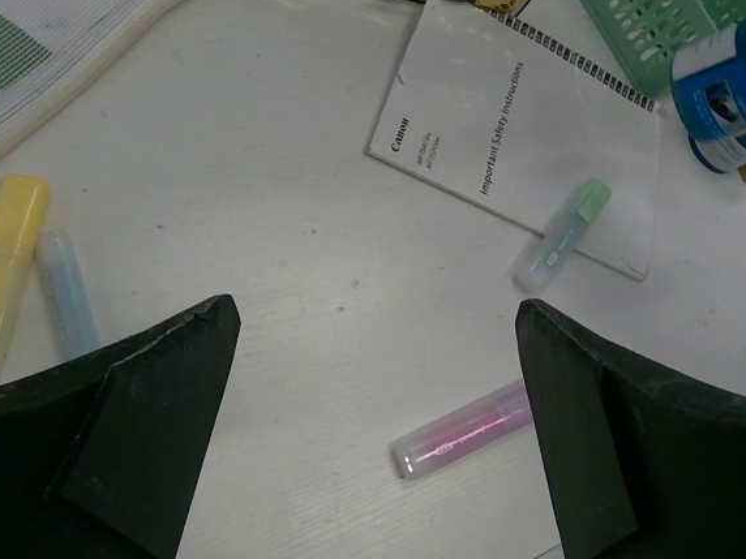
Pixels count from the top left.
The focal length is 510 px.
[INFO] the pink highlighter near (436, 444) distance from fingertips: 199 millimetres.
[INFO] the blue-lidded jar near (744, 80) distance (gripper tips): 280 millimetres.
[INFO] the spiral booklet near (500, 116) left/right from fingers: Right: 92 millimetres.
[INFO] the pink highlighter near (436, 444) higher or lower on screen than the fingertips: Lower.
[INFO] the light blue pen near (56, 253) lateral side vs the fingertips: Left.
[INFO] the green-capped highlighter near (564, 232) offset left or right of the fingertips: Right: 136 millimetres.
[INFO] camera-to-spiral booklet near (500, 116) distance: 422 millimetres.
